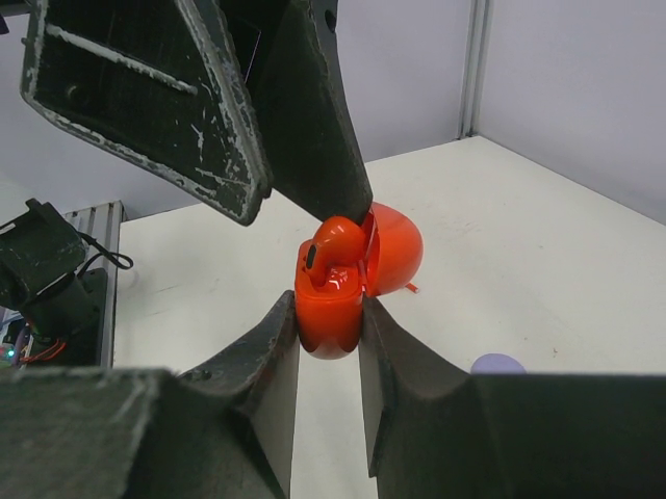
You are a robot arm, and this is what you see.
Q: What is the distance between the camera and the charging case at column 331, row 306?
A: Approximately 11.2 cm.
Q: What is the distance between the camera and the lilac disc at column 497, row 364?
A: Approximately 36.2 cm.
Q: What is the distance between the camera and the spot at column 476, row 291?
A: Approximately 46.5 cm.
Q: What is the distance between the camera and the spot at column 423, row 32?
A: Approximately 75.6 cm.
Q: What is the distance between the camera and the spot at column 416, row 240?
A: Approximately 11.9 cm.
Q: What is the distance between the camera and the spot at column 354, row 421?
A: Approximately 34.8 cm.
